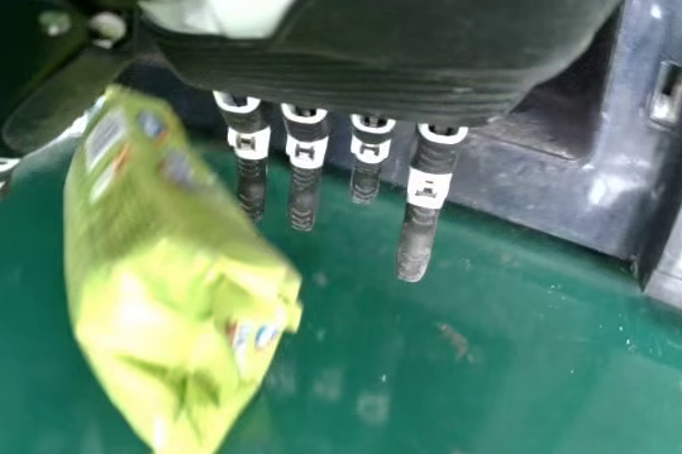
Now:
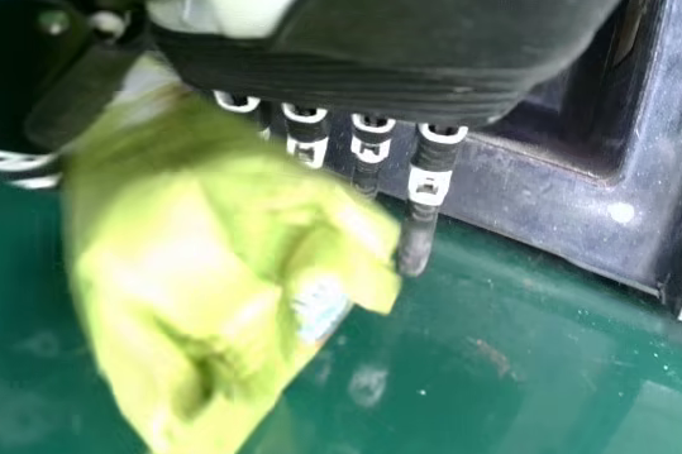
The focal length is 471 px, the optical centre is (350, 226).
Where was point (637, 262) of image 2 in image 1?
[610, 236]
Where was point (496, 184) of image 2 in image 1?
[473, 168]
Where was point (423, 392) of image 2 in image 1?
[386, 374]
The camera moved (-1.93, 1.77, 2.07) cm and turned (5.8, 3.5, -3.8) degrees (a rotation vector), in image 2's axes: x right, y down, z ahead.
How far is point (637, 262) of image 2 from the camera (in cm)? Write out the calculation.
Same point in image 1: (610, 236)
Lens distortion: too large to triangulate
Estimated depth ≈ 18.9 cm
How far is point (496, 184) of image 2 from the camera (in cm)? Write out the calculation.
Same point in image 1: (473, 168)
Lens distortion: small
With the camera's turn undone = (473, 168) rotated by (-5.8, -3.5, 3.8) degrees = (444, 224)
Shift in x = 444 − 496 = -52 px
Pixels from centre = 444 − 350 = 94 px
Depth = (focal length × move right − pixels from centre × move ahead) ÷ shift = (471 × (-1.93) − 94 × 2.07) ÷ (-52) = (-909.03 − 194.58) ÷ (-52) = -1103.61 ÷ (-52) = 21.2 cm
